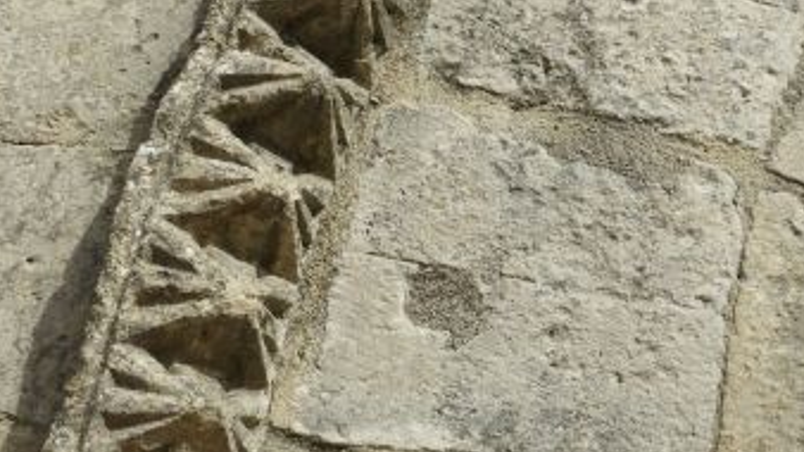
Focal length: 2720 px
The pitted stone block at [531, 298] lies at roughly one hundred ninety-five centimetres from the camera.
